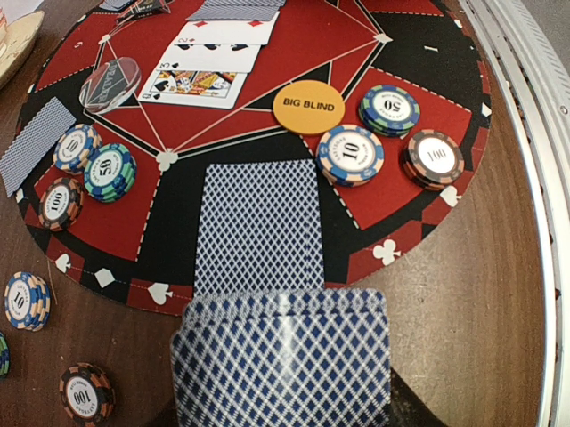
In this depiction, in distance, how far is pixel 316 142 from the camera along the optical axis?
18.6cm

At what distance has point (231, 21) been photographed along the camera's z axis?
0.738 ft

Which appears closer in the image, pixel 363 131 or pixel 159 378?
pixel 159 378

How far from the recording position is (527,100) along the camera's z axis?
204mm

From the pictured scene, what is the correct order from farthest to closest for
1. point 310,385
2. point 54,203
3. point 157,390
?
1. point 54,203
2. point 157,390
3. point 310,385

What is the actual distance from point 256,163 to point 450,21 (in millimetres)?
260

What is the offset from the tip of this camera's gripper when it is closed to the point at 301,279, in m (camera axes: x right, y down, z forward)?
(0.003, -0.023, 0.063)

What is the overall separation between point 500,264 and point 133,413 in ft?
0.809

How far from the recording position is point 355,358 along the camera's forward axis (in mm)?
68

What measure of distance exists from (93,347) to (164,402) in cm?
5.9

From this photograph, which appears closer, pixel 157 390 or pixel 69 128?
pixel 157 390

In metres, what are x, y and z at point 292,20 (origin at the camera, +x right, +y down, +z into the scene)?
(0.000, -0.185, 0.231)

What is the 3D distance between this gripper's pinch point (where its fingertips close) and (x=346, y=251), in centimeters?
8.5

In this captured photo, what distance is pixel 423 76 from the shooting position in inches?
8.13

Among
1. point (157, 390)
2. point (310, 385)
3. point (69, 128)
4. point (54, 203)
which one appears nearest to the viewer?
point (310, 385)

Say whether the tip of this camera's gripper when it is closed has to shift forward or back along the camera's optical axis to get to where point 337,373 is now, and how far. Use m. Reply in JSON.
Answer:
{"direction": "back", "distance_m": 0.027}

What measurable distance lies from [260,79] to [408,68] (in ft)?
0.390

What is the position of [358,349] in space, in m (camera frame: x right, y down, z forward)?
(0.016, 0.031, 0.068)

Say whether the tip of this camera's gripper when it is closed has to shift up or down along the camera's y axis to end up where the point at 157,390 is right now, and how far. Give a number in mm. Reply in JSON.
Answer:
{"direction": "down", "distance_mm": 44}

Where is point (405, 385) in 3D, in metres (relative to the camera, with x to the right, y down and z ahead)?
(0.032, 0.047, 0.073)

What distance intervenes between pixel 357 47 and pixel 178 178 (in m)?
0.177

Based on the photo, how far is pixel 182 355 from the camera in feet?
0.203

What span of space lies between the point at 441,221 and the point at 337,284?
76mm

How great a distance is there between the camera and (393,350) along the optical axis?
14.8 centimetres

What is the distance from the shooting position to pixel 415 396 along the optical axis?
0.068 metres

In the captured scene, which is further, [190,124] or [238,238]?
[190,124]

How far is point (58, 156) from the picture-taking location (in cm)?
17.7
